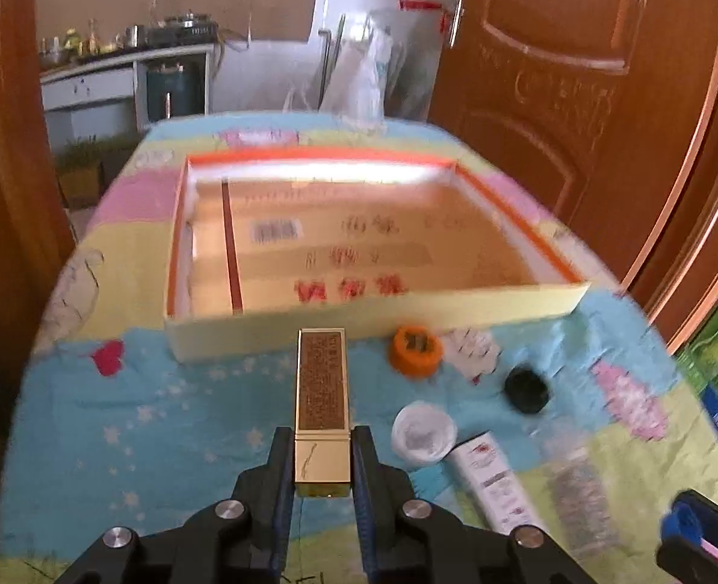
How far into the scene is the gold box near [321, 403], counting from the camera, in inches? 5
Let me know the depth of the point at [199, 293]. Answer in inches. 9
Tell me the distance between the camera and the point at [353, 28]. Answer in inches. 70
